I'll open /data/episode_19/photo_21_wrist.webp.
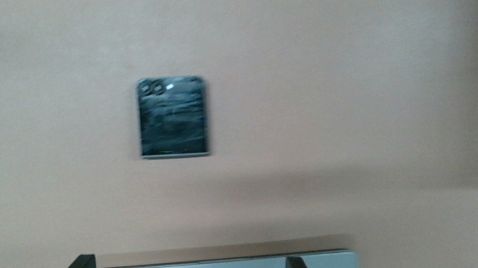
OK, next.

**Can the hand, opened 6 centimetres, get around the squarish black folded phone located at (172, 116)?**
No

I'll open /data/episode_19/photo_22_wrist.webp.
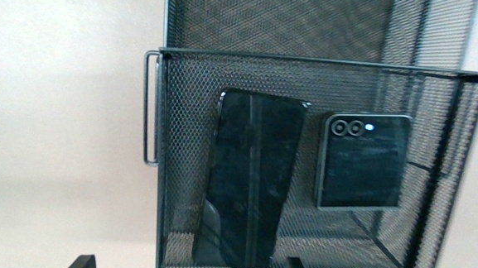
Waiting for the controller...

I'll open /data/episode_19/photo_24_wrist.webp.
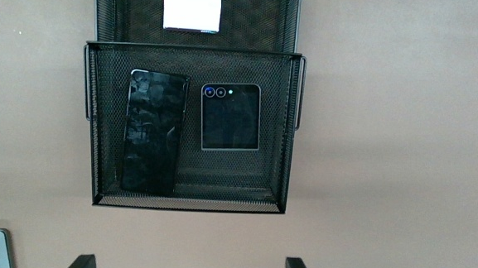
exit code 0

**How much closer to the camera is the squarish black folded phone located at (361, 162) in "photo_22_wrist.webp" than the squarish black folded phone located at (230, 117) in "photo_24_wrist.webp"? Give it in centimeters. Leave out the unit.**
13.1

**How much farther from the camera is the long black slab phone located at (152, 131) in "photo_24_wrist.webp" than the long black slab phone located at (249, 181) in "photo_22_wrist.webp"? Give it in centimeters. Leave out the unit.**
13.3

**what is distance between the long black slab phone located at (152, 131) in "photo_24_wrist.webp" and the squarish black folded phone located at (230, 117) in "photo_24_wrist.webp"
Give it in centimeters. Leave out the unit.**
9.7

